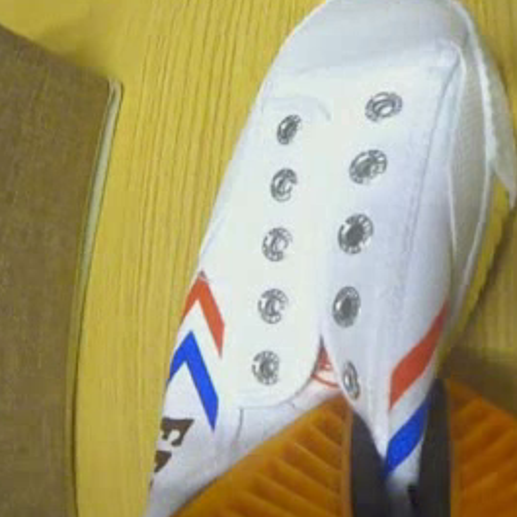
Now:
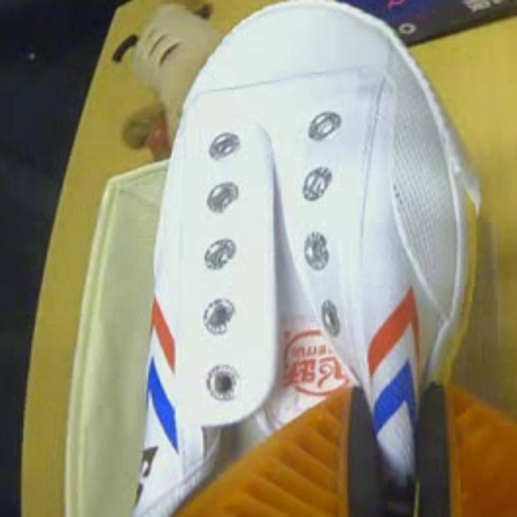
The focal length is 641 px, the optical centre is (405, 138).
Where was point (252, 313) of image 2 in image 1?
moved
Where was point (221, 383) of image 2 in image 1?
moved
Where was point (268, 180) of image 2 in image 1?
moved
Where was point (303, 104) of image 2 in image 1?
moved
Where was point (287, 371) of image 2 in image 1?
moved
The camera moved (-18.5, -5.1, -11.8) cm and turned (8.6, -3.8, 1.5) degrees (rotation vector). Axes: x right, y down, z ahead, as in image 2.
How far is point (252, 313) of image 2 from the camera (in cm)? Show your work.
Match in image 1: it moved, so can't triangulate
Depth by eye: about 13.5 cm
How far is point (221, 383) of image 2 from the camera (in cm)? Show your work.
Match in image 1: it moved, so can't triangulate
Depth by eye: about 13.1 cm
